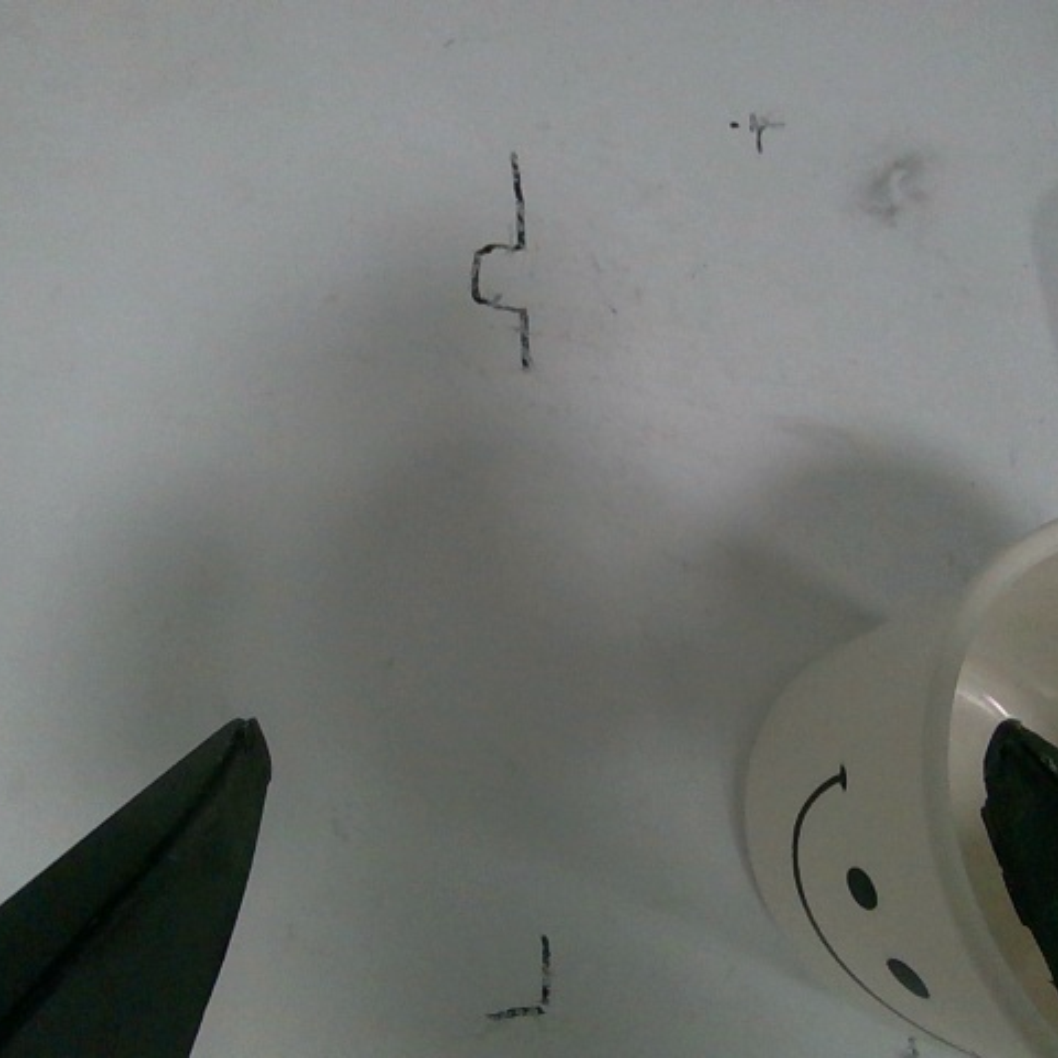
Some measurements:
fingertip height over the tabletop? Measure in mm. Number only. 99
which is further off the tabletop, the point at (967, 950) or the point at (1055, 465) point at (967, 950)
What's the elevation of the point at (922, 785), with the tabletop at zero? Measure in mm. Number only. 85
